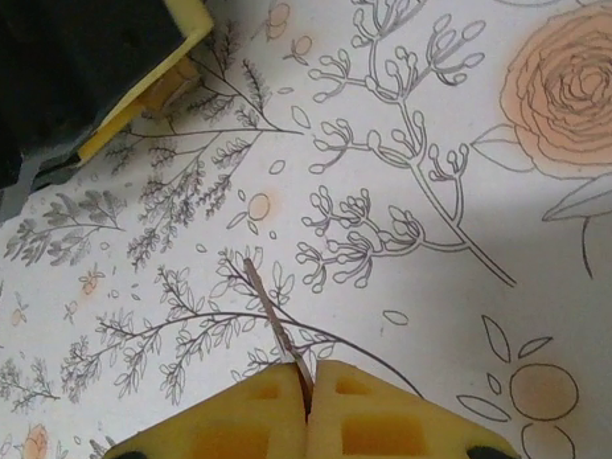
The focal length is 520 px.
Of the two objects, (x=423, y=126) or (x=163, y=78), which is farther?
(x=163, y=78)

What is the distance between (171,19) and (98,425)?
0.14 metres

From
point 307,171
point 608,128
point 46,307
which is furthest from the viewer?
point 46,307

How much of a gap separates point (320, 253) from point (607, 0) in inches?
3.60

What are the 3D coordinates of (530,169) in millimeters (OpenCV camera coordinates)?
(50, -13, 114)

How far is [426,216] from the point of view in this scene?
0.13 metres

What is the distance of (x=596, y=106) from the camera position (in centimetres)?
10.8

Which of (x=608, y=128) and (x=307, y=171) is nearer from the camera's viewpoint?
(x=608, y=128)

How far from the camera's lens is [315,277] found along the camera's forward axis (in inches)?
5.70

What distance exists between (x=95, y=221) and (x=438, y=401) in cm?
16.6

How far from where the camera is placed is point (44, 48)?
0.13 m

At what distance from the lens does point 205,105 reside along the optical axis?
193 mm

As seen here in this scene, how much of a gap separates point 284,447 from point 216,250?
0.11 meters

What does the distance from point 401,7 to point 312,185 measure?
58mm

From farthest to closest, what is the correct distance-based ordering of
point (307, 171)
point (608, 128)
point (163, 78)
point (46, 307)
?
point (46, 307) → point (163, 78) → point (307, 171) → point (608, 128)

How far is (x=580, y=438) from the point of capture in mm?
99

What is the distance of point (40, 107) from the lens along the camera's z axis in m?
0.13

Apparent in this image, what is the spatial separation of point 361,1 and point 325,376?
117 millimetres

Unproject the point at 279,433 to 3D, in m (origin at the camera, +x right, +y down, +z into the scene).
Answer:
(-0.004, 0.027, 0.070)

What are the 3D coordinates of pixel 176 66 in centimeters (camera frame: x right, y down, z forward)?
(-4.5, -5.6, 17.5)

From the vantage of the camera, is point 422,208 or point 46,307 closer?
point 422,208

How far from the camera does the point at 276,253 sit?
0.15 m

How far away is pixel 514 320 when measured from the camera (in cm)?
11.0
